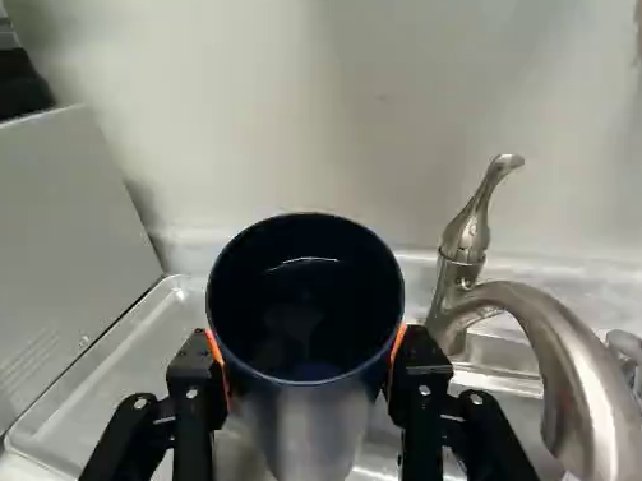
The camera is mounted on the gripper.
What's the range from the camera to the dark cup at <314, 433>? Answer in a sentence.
Seen from the camera, the dark cup at <314, 433> lies at a depth of 10.9 cm.
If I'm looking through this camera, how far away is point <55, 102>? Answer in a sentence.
Point <55, 102> lies at roughly 38.7 cm from the camera.
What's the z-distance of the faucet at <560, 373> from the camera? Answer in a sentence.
From the lens, the faucet at <560, 373> is about 17.7 cm away.
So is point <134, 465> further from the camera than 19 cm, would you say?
no
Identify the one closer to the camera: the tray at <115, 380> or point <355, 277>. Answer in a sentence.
Weighing the tray at <115, 380> against point <355, 277> for camera distance, the nearer is point <355, 277>.
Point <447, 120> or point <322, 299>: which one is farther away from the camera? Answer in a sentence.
Comparing how far point <447, 120> and point <322, 299> are from the camera, the farther is point <447, 120>.
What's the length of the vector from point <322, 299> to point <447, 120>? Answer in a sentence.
The Euclidean distance from point <322, 299> to point <447, 120> measures 31.4 cm.
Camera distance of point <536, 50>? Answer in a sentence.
The distance from the camera to point <536, 50> is 32.8 cm.
